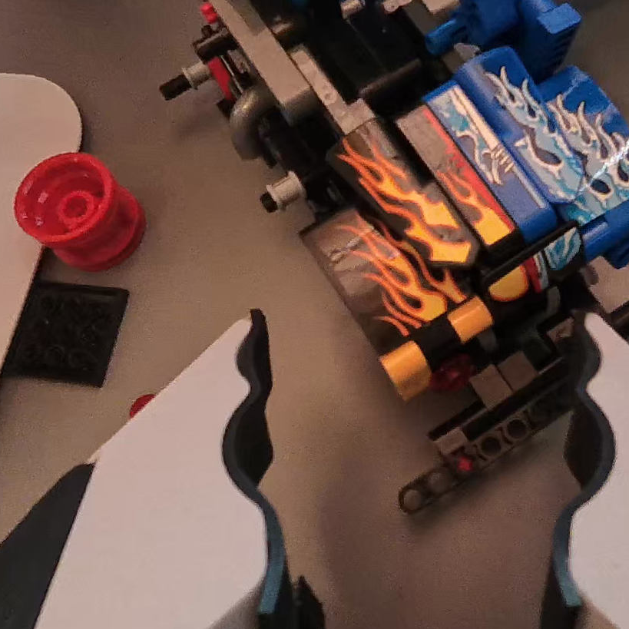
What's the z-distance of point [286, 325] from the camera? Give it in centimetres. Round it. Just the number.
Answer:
19
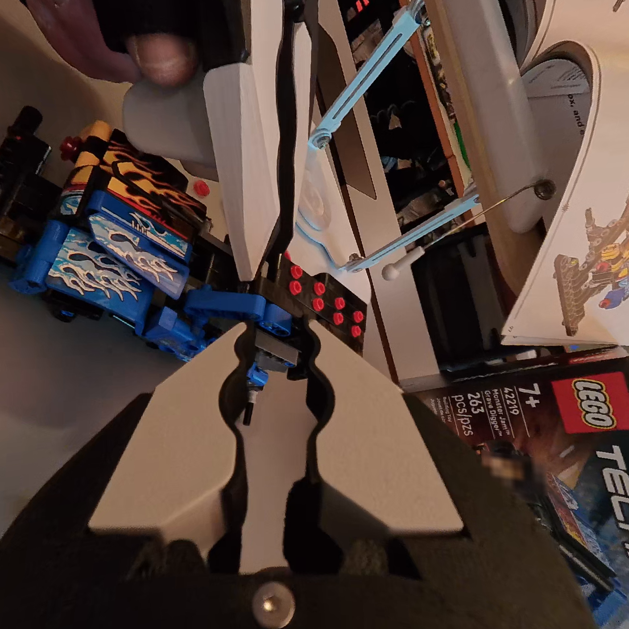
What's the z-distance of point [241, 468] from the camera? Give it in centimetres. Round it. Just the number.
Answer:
7
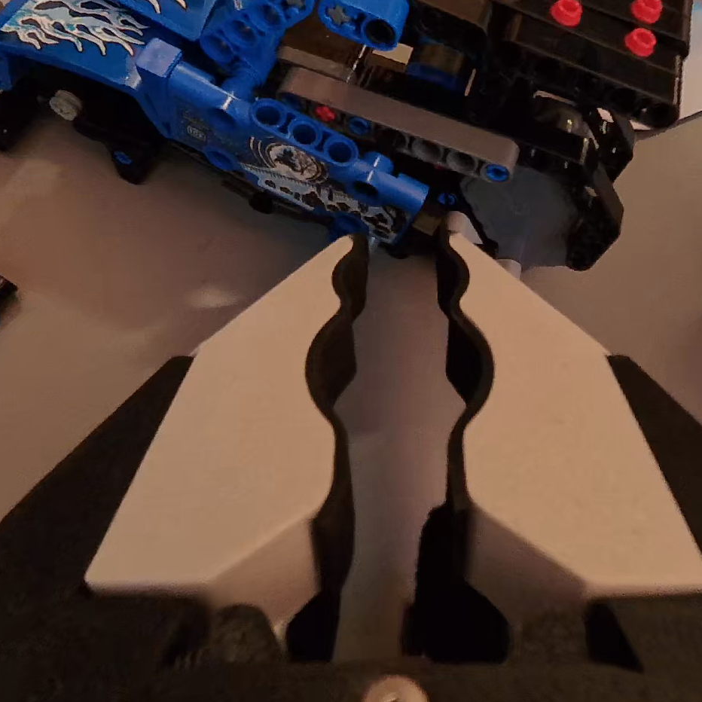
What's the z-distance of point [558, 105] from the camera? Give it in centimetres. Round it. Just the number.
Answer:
12
